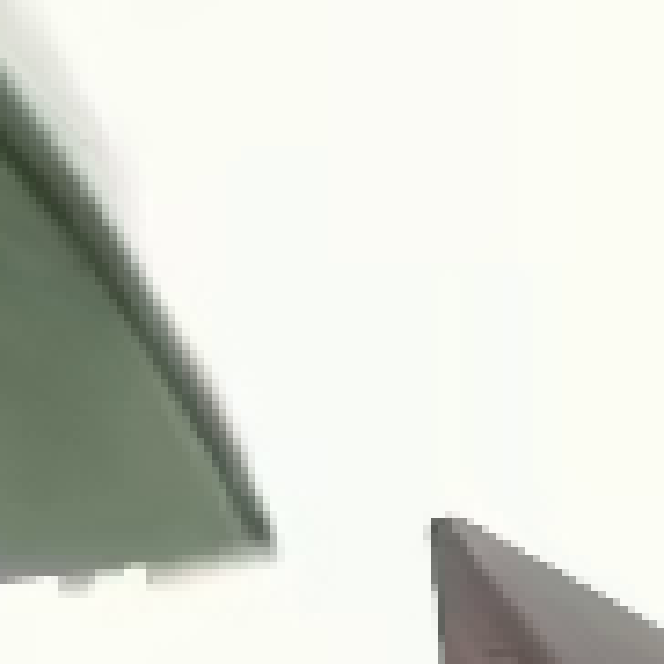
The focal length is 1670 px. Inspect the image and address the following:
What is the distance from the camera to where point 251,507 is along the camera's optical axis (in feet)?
0.856

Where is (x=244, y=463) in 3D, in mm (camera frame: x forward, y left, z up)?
(256, 13, -20)

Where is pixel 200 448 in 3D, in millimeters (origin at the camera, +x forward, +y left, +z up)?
(256, 20, -18)

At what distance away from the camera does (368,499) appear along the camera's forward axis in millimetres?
255

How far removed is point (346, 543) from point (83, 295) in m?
0.056

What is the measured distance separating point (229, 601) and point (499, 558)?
0.097 m

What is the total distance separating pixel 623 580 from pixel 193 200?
0.280ft

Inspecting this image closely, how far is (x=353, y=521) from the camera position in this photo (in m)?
0.258

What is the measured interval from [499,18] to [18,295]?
0.083m

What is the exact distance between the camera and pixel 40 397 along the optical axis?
0.256 meters

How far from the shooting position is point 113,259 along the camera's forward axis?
238mm

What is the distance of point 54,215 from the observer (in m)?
0.237

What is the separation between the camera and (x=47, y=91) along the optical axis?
22.4 cm

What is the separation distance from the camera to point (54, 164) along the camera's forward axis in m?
0.230

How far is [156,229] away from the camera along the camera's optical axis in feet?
0.766

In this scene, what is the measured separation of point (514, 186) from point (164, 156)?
0.047 meters

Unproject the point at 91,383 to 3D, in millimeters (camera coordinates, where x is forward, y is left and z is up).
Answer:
(252, 36, -8)
